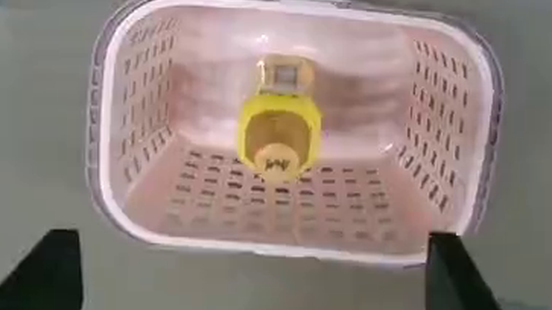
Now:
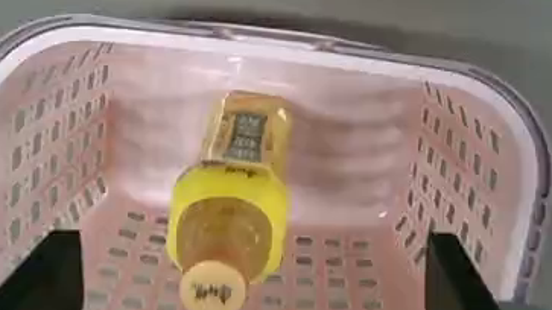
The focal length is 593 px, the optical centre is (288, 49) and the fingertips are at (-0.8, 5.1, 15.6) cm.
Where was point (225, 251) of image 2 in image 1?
[283, 138]
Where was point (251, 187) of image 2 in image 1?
[295, 104]
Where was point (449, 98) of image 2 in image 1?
[433, 47]
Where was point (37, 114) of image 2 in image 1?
[135, 65]
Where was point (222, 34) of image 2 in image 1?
out of view
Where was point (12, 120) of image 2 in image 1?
[123, 66]
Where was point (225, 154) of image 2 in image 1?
[273, 86]
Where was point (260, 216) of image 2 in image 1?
[303, 122]
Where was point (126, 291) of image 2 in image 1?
[198, 198]
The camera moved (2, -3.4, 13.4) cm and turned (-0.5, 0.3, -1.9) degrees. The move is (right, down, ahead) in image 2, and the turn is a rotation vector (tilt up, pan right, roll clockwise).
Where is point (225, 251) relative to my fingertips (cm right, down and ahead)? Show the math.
Same point in image 1: (283, 138)
Lens distortion: small
With the camera's turn undone = (283, 138) rotated by (0.5, -0.3, 1.9) degrees = (277, 132)
Disparity in y = 132 - 251 = -119 px
Pixels from centre = 132 - 49 = 83 px
Depth = (focal length × move down - pixels from centre × move ahead) / disparity = (593 × (-3.4) - 83 × 13.4) / (-119) = (-2016.2 - 1112.2) / (-119) = -3128.4 / (-119) = 26.3 cm
Right of the camera = (x - centre x) × depth / focal length = (225 - 288) × 26.3 / 593 = -2.8 cm
Down from the camera = (y - centre y) × depth / focal length = (251 - 49) × 26.3 / 593 = 9.0 cm
Offset = (right, down, depth) - fingertips = (-2.8, 9.0, 26.3) - (-0.8, 5.1, 15.6) = (-2.0, 3.9, 10.7) cm
Would closing now pinch that exact spot? no
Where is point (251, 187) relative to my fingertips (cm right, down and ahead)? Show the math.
Same point in image 1: (295, 104)
Lens distortion: small
With the camera's turn undone = (295, 104) rotated by (0.5, -0.3, 1.9) degrees = (290, 99)
Disparity in y = 99 - 187 = -88 px
Pixels from centre = 99 - 49 = 50 px
Depth = (focal length × move down - pixels from centre × move ahead) / disparity = (593 × (-3.4) - 50 × 13.4) / (-88) = (-2016.2 - 670) / (-88) = -2686.2 / (-88) = 30.5 cm
Right of the camera = (x - centre x) × depth / focal length = (251 - 288) × 30.5 / 593 = -1.9 cm
Down from the camera = (y - centre y) × depth / focal length = (187 - 49) × 30.5 / 593 = 7.1 cm
Offset = (right, down, depth) - fingertips = (-1.9, 7.1, 30.5) - (-0.8, 5.1, 15.6) = (-1.1, 2.0, 14.9) cm
Would closing now pinch that exact spot? no
